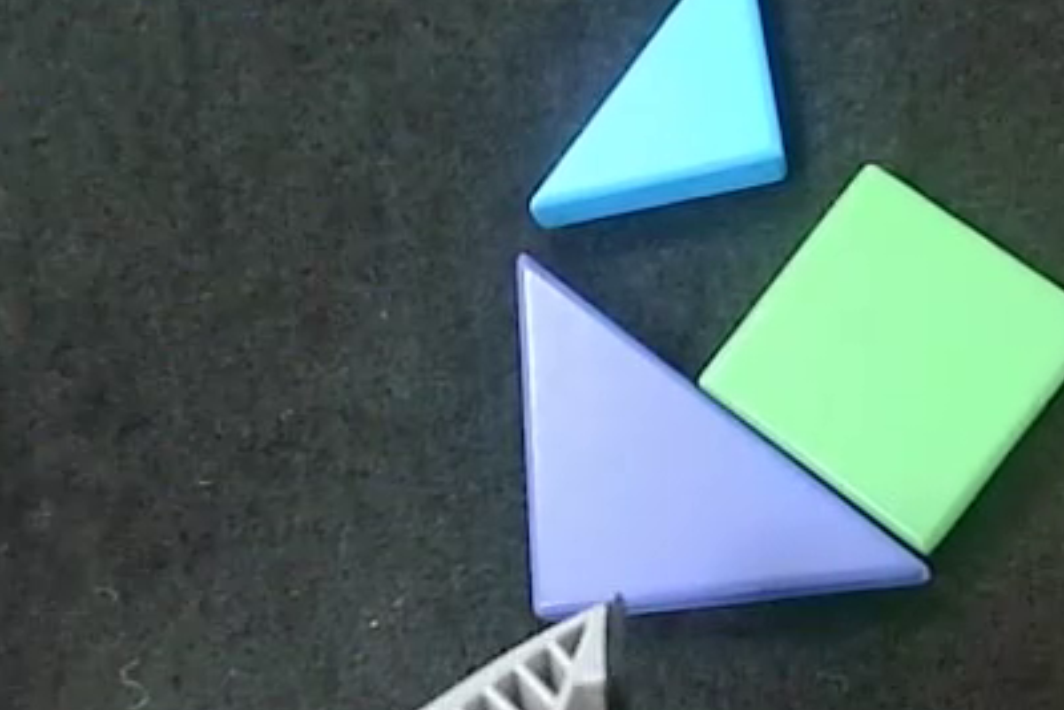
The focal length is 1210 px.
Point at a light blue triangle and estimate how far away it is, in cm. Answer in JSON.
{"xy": [671, 97], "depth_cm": 15.5}
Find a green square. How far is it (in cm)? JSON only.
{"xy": [903, 355], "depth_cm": 14.0}
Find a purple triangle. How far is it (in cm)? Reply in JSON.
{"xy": [645, 477], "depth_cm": 14.2}
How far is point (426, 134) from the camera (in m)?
0.170
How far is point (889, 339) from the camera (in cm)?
14.1
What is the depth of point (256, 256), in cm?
17.0
